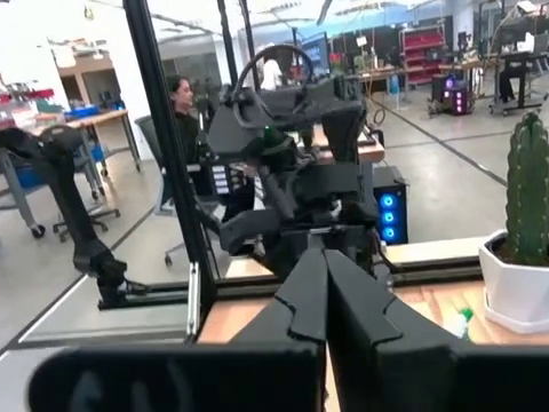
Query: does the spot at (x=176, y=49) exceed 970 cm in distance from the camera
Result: No.
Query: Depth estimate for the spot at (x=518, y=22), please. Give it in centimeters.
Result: Approximately 539 cm.
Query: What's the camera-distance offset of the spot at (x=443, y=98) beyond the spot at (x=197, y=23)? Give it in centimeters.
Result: Approximately 122 cm.
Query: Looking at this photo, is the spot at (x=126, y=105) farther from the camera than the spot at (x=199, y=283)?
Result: Yes.
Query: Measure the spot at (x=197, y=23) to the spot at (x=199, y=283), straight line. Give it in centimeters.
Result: Approximately 495 cm.
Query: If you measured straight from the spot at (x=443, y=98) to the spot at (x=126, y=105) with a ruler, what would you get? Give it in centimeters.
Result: Approximately 508 cm.
